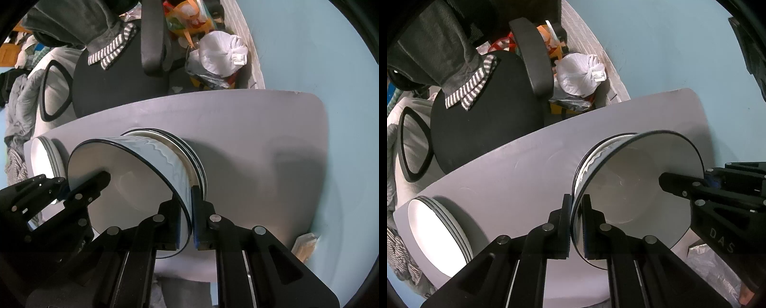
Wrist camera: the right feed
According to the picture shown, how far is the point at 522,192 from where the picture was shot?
0.612ft

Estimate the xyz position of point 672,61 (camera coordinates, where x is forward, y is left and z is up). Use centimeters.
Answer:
(22.5, -20.9, 20.4)

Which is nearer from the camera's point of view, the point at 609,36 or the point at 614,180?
the point at 614,180

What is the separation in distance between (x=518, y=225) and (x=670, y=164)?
20.7cm

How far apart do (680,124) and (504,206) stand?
30.9 centimetres

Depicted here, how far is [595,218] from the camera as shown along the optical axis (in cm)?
8.6

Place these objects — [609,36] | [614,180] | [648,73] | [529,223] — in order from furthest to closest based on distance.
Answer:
[609,36] → [648,73] → [529,223] → [614,180]

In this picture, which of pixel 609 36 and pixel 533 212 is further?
pixel 609 36

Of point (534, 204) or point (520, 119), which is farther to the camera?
point (520, 119)

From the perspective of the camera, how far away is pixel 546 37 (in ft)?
1.611

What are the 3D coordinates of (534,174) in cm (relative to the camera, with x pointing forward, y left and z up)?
(18.8, 5.5, -2.6)

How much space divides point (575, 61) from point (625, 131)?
1.451 feet

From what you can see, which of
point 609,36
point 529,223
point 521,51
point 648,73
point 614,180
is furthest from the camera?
point 609,36

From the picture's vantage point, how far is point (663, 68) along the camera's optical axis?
263 mm

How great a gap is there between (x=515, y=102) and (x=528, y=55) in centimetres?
18.7

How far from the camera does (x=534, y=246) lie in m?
0.061

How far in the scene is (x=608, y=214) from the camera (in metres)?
0.137

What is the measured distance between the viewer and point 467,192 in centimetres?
17.8

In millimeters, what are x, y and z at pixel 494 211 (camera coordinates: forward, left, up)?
(183, 123, -83)

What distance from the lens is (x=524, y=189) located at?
0.187 m

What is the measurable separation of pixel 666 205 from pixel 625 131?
0.113 metres

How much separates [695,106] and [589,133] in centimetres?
22.5

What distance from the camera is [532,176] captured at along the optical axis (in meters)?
0.187
